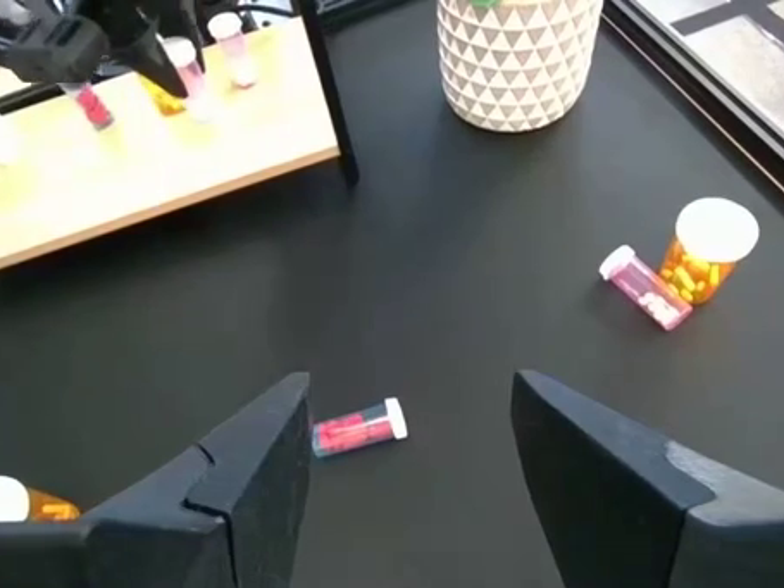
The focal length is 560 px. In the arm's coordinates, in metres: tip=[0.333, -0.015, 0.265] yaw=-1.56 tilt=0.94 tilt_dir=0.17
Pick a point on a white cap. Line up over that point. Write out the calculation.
White cap: at (717, 225)
Where the gripper would land: (483, 576)
Error right in the image ≈ 0.166 m
Error up in the image ≈ 0.190 m
Image right, in the arm's axes = (cos(yaw), sin(yaw)) = (cos(-1.56), sin(-1.56)) = (0.011, -1.000)
Image up, in the arm's axes = (-sin(yaw), cos(yaw)) = (1.000, 0.011)
Move = error right × image right + error up × image up = 0.166 × (0.011, -1.000) + 0.190 × (1.000, 0.011) = (0.192, -0.164) m
New position = tip + move = (0.333, -0.015) + (0.192, -0.164) = (0.525, -0.179) m
Distance to move = √(0.192² + (-0.164)²) = 0.253 m
Lined up before the move (within 0.02 m)? 0.253 ≥ 0.02, so no
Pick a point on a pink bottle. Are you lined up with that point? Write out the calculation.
Pink bottle: at (626, 273)
Where the gripper would land: (483, 576)
Error right in the image ≈ 0.120 m
Error up in the image ≈ 0.193 m
Image right, in the arm's axes = (cos(yaw), sin(yaw)) = (cos(-1.56), sin(-1.56)) = (0.011, -1.000)
Image up, in the arm's axes = (-sin(yaw), cos(yaw)) = (1.000, 0.011)
Move = error right × image right + error up × image up = 0.120 × (0.011, -1.000) + 0.193 × (1.000, 0.011) = (0.194, -0.118) m
New position = tip + move = (0.333, -0.015) + (0.194, -0.118) = (0.527, -0.133) m
Distance to move = √(0.194² + (-0.118)²) = 0.227 m
Lined up (within 0.02 m)? 0.227 ≥ 0.02, so no
